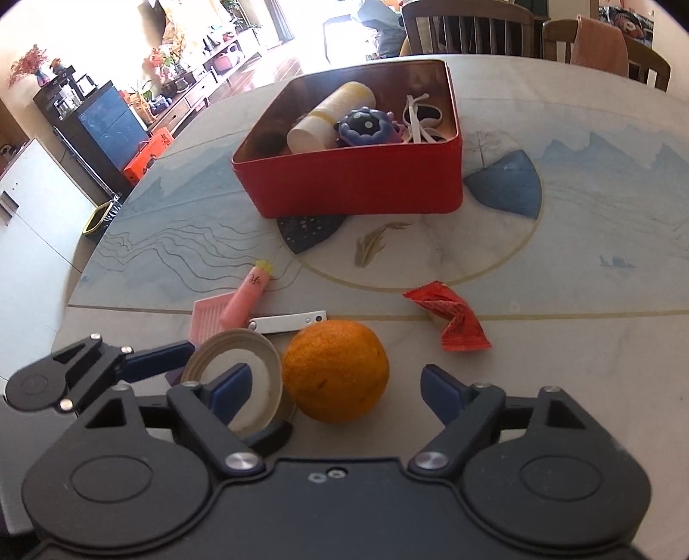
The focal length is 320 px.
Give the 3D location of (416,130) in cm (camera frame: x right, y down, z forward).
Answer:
(6.7, -14.0, 24.3)

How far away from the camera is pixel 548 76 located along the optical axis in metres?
0.309

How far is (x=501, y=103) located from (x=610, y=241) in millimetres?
216

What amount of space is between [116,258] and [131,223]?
0.060 m

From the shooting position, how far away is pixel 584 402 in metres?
0.135

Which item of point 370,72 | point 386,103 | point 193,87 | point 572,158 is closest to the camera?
point 572,158

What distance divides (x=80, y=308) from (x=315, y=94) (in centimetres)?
39.3

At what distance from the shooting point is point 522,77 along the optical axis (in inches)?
12.45

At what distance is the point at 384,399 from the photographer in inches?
6.81

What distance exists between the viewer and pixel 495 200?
0.728 ft

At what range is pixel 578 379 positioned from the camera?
0.468ft

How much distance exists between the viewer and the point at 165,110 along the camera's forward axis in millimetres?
2033

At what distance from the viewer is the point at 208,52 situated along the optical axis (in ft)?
8.211

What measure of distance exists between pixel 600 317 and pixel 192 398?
0.222m

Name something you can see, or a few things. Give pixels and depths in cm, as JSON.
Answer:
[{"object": "orange", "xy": [336, 375], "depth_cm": 13.5}, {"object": "lid", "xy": [263, 387], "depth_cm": 17.4}]

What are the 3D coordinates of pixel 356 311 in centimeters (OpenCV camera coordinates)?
(1.1, 1.1, 20.6)

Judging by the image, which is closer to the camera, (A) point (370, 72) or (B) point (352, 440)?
(B) point (352, 440)

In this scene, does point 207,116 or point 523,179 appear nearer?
point 523,179
